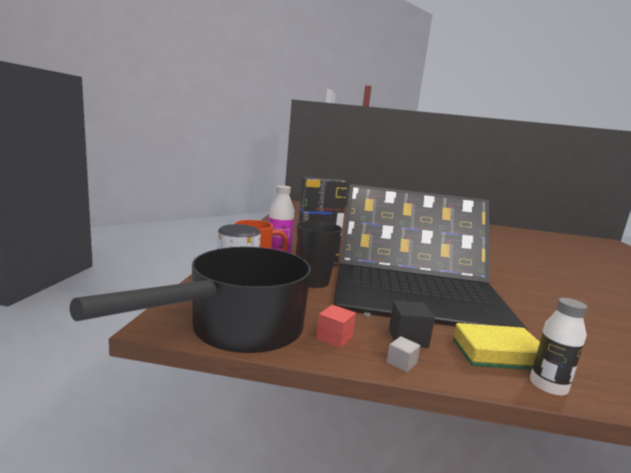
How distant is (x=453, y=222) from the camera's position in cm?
89.2

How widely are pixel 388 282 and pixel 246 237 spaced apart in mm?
300

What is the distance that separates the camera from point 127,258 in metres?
2.46

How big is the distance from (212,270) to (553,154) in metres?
1.36

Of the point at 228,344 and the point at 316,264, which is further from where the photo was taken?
the point at 316,264

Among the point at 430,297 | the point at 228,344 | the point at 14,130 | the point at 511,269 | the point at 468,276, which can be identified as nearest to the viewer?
the point at 228,344

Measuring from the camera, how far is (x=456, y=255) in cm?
86.6

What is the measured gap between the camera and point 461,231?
2.900 ft

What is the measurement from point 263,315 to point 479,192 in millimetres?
1243

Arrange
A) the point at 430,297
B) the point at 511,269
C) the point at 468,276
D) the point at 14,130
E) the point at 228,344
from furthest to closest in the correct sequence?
the point at 14,130
the point at 511,269
the point at 468,276
the point at 430,297
the point at 228,344

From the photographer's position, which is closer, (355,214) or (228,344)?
(228,344)

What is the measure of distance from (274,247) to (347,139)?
2.632ft

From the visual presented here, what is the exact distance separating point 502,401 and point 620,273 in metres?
0.84

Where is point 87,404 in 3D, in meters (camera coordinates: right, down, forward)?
(-0.714, 0.528, 1.231)

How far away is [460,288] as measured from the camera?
2.580 feet

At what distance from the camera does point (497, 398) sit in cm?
47.7

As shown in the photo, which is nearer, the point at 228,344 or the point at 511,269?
the point at 228,344

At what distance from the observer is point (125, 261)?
2.42 metres

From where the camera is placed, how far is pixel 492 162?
4.814 feet

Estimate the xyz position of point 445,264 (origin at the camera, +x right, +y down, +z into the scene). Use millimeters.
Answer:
(284, 61, 859)

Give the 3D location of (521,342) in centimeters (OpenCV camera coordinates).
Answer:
(29.4, 15.1, 55.9)

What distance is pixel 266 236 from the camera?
777 millimetres

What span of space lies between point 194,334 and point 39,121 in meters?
1.78
